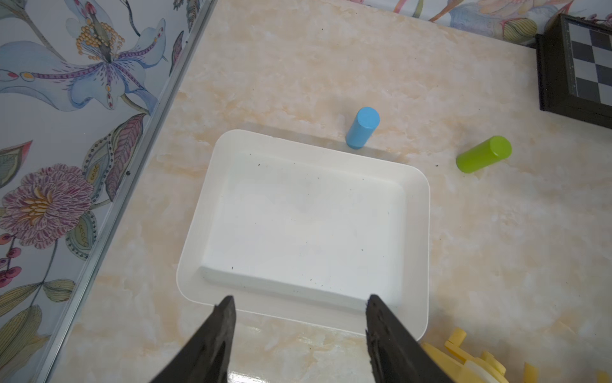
**How far in the gripper's pointing direction does the white rectangular plastic tray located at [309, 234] lie beyond the fingertips? Report lengths in cm.**
16.1cm from the fingertips.

**In the wrist-mounted camera's picture, how far above or below the tool's aim does the small blue cylinder located at [366, 121] appear? Report lengths in cm.**
The small blue cylinder located at [366, 121] is 3.5cm up.

**remaining gripper advance to the green cylinder located at [494, 150]? Report lengths in cm.**
Around 19.6cm forward.

